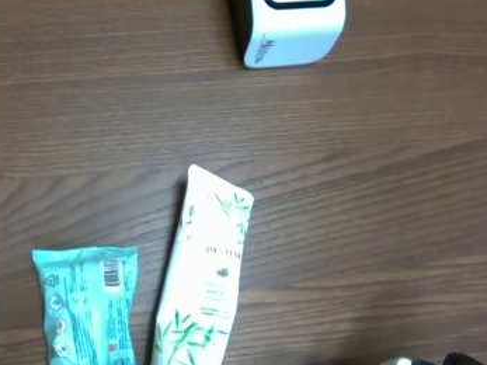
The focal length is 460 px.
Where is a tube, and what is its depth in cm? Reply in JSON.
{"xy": [197, 306], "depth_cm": 36.1}
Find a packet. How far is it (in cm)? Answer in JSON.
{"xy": [89, 277], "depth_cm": 36.7}
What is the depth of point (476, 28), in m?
0.507
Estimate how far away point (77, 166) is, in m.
0.401
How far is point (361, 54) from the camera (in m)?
0.474
